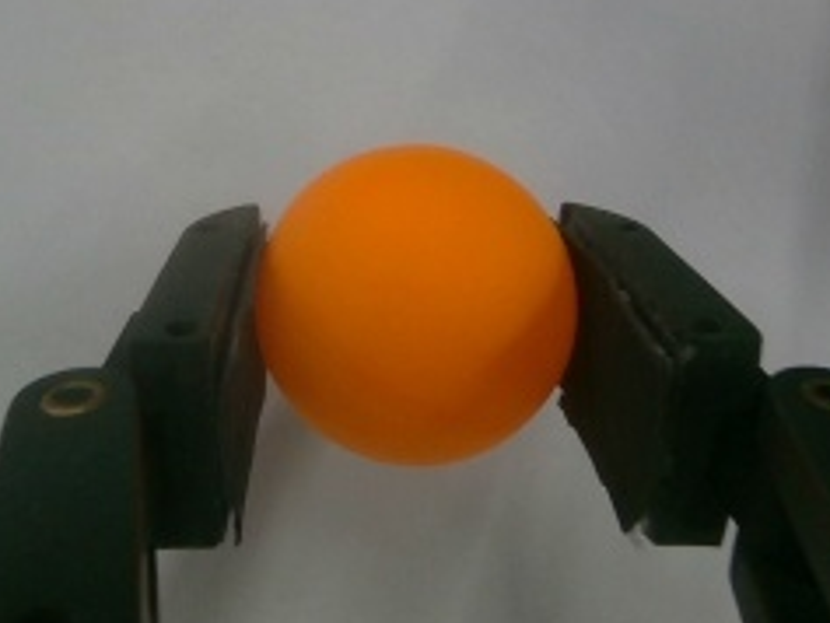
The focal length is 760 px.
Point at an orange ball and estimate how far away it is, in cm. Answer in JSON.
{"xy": [415, 302], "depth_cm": 7.3}
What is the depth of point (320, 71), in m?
0.171
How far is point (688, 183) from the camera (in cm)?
18.1
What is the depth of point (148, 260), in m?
0.141
